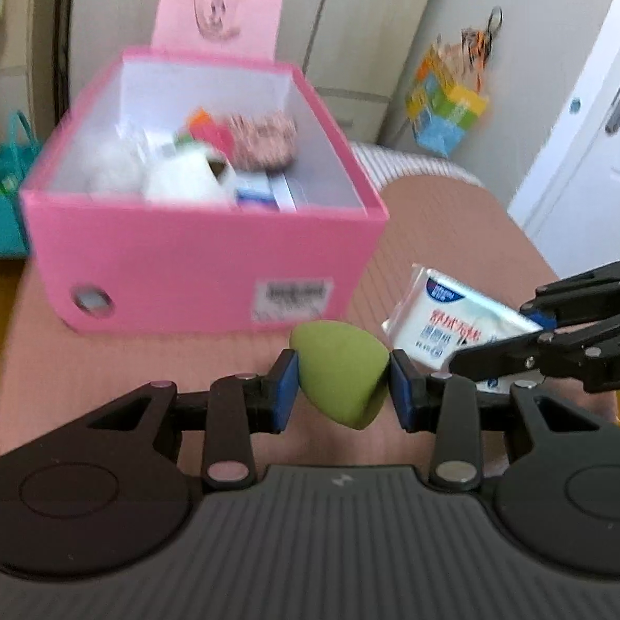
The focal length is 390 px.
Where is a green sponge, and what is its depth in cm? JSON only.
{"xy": [342, 361], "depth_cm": 14.4}
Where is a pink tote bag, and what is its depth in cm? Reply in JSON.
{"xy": [232, 20], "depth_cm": 80.4}
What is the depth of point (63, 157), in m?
0.200
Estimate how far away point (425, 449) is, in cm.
24.0
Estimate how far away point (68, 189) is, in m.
0.218
